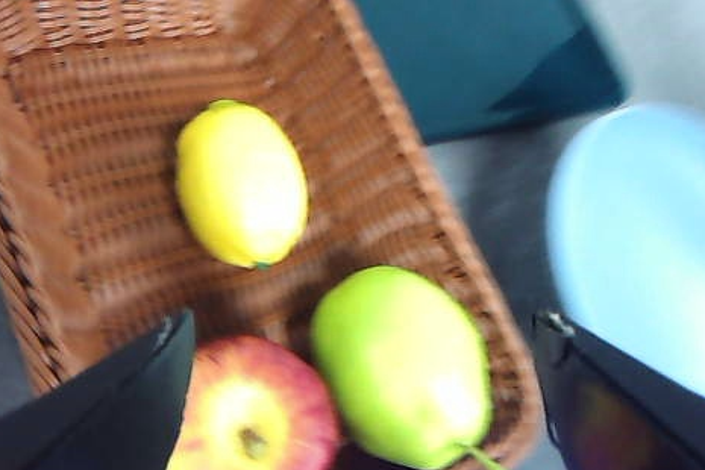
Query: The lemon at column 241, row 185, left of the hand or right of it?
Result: I'm going with left.
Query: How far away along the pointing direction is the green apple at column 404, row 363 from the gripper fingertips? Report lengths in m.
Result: About 0.117 m.
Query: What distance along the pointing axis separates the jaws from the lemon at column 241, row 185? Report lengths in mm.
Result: Around 161 mm to go.
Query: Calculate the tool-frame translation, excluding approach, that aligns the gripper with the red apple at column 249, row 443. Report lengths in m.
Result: Aligning the claw with the red apple at column 249, row 443 in the tool frame takes 0.041 m to the left and 0.094 m down.
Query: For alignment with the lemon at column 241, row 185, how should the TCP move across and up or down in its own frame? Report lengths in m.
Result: Aligning the claw with the lemon at column 241, row 185 in the gripper frame takes 0.053 m to the left and 0.028 m down.
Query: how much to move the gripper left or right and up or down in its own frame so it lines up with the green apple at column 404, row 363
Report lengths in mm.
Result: To line the gripper up with the green apple at column 404, row 363 in its own frame, it should move 15 mm to the right and 87 mm down.
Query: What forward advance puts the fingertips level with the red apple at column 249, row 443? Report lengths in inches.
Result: Around 3.2 in forward.
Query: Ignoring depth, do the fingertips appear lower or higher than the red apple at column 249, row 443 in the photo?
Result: The fingertips are higher in the photo.
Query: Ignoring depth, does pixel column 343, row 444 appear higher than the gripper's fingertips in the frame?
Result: No.
